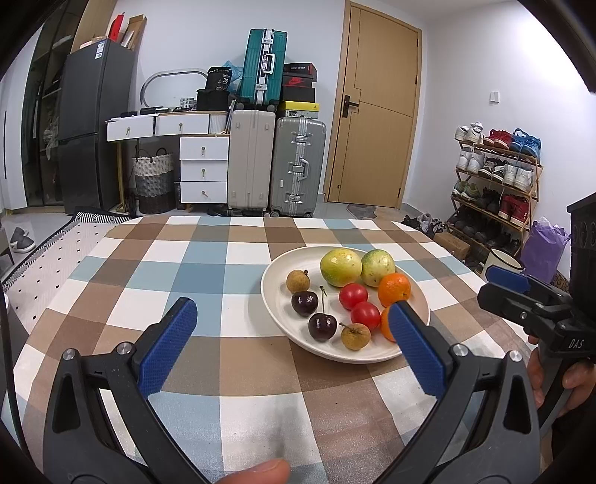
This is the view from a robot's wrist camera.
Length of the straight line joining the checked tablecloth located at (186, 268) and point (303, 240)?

0.234 metres

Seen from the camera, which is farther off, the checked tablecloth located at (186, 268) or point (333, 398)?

The checked tablecloth located at (186, 268)

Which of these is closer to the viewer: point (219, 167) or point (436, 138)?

Point (219, 167)

